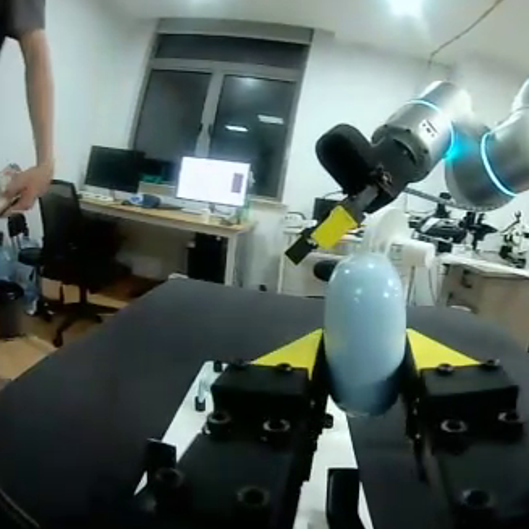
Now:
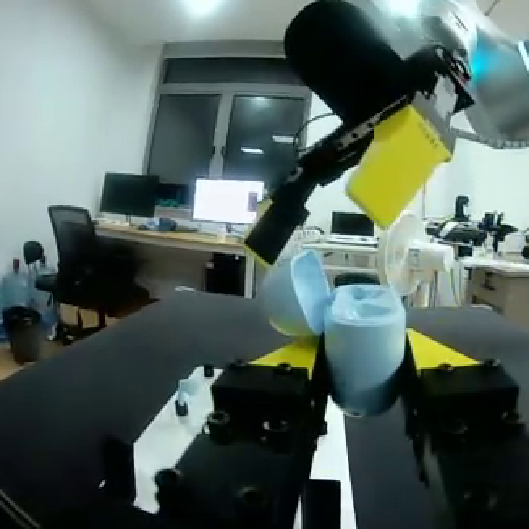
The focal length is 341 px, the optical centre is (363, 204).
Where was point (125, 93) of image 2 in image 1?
[115, 65]
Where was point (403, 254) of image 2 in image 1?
[386, 248]
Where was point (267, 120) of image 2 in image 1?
[256, 100]
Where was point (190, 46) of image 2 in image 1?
[184, 22]
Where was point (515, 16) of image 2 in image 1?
[513, 20]
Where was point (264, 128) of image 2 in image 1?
[251, 108]
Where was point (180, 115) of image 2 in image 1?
[169, 91]
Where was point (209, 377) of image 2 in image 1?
[216, 373]
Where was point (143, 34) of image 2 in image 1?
[138, 8]
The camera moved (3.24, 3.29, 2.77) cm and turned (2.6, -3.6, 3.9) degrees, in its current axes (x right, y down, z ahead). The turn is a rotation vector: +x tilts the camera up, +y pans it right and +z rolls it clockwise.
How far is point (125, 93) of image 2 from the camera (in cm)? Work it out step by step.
Same point in image 1: (115, 65)
Lens distortion: too large to triangulate
Depth ≈ 252.0 cm
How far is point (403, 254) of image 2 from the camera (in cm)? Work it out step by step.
Same point in image 1: (386, 248)
Lens distortion: small
Without the rotation = (386, 248) rotated by (-2.6, 3.6, -3.9) degrees = (411, 262)
Shift in x = 411 - 403 = 8 px, too small to triangulate
Depth ≈ 124.7 cm
